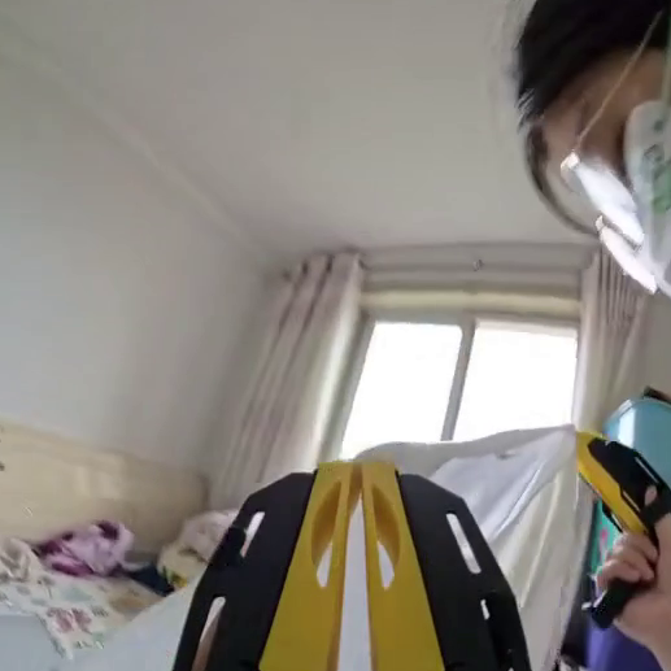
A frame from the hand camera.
How far does the spot at x=290, y=401 lie from the point of view of this shot? A rough figure will do.
Answer: The spot at x=290, y=401 sits about 2.2 m away.
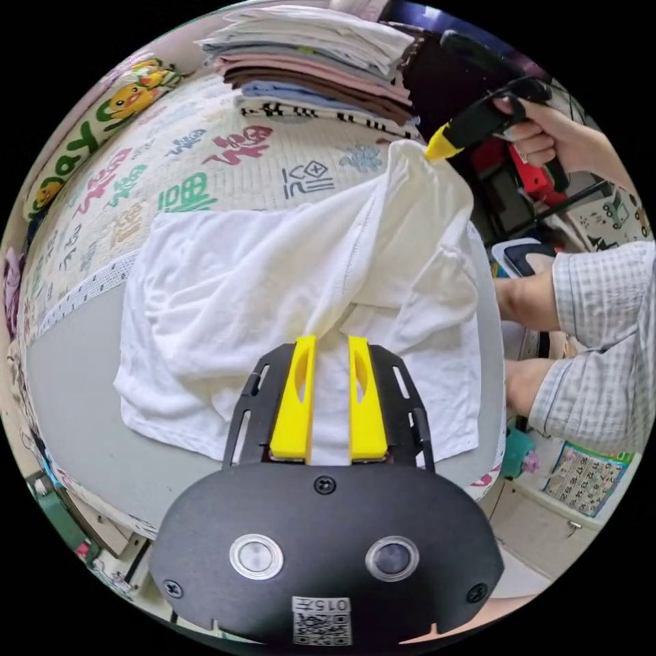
How far does the spot at x=217, y=189 lie from the point of view of this shot? A rough figure will do.
Answer: The spot at x=217, y=189 sits about 0.2 m away.
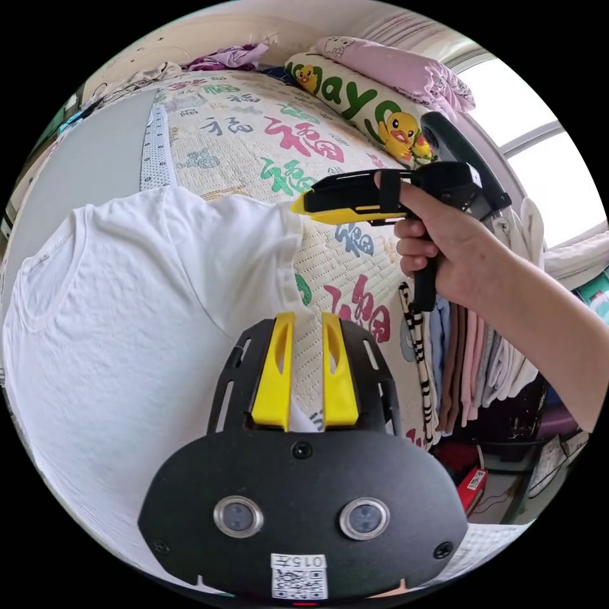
How far does the spot at x=247, y=195 lie from the point of view of this shot? A rough figure will do.
Answer: The spot at x=247, y=195 sits about 0.2 m away.
